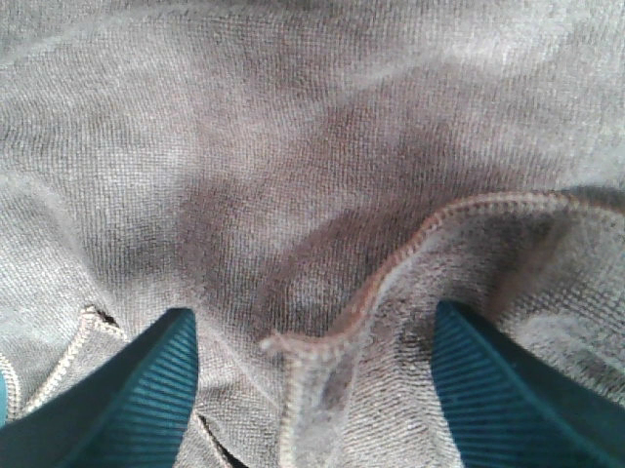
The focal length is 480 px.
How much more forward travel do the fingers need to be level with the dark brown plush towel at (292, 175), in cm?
The axial distance from the jaws to the dark brown plush towel at (292, 175) is 3.6 cm.
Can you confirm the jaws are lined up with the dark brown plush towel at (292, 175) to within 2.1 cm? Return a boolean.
False
